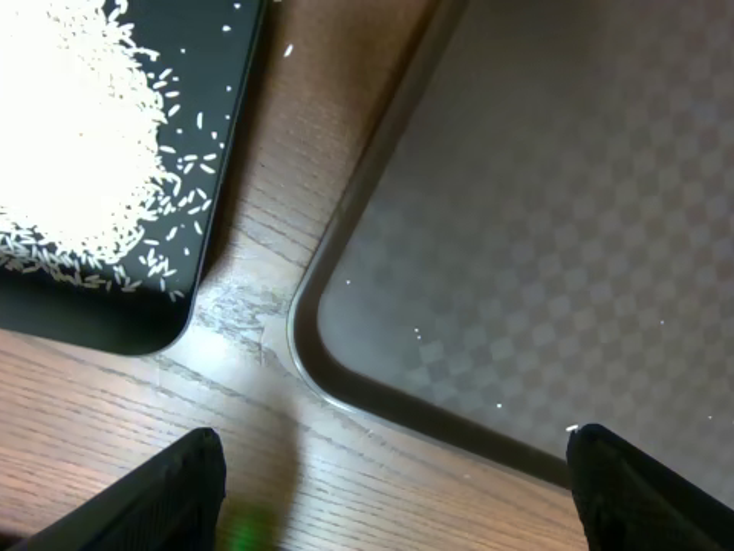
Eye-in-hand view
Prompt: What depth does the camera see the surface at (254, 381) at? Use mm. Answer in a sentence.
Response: The depth is 270 mm.

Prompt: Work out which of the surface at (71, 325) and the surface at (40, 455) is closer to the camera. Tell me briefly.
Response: The surface at (71, 325), by the look of it.

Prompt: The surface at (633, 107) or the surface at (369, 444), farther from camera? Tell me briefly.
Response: The surface at (369, 444), by depth.

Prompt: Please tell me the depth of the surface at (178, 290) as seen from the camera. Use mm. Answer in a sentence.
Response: Its depth is about 251 mm.

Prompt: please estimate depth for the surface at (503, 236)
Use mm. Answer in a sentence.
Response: The camera is 259 mm from the surface at (503, 236).

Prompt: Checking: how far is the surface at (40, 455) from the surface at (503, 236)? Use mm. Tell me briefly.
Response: 271 mm

